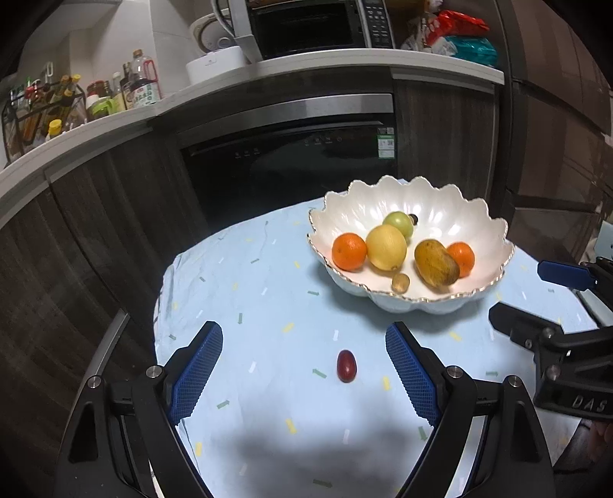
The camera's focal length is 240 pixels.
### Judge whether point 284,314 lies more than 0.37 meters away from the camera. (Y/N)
N

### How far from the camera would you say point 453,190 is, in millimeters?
The camera is 324 millimeters from point 453,190.

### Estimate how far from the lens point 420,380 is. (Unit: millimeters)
Maybe 71 millimeters.

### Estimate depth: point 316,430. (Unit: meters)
That's 0.164 meters.

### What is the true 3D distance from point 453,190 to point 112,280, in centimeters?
I'd say 68.1 centimeters.

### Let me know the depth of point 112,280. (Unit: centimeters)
Looks like 37.7 centimeters.

